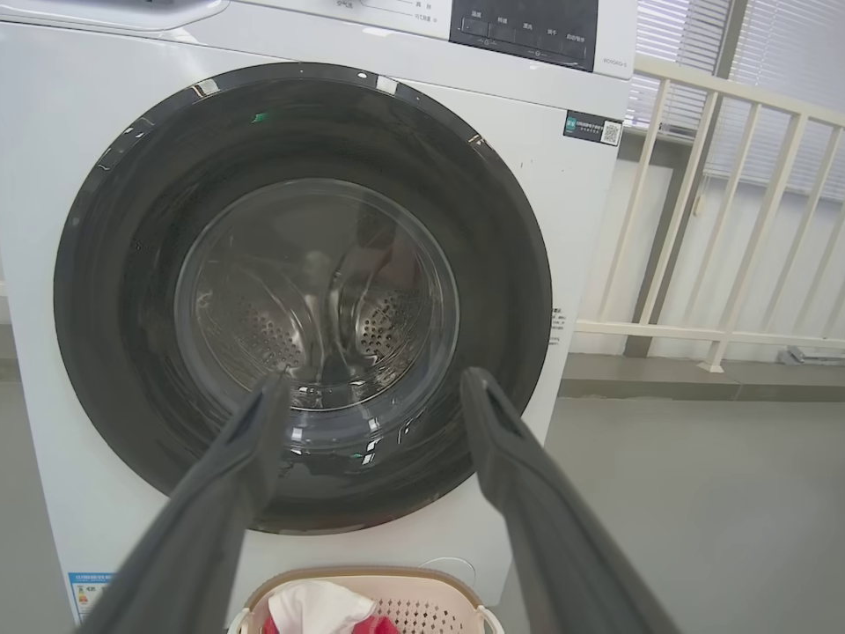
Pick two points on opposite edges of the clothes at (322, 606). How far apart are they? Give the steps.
Real span ≈ 13.2 cm
Edge pixels: (268, 606), (377, 606)
Span in the image = 377 - 268 = 109 px
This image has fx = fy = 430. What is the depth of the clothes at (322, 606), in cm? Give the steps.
Distance from the camera = focal length * real span / span in the image = 430 * 13.2 / 109 = 52.1 cm
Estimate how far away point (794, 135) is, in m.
1.416
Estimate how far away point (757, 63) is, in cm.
143.7
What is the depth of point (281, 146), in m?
0.386
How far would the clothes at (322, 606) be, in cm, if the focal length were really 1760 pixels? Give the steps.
Distance from the camera = focal length * real span / span in the image = 1760 * 13.2 / 109 = 213.1 cm
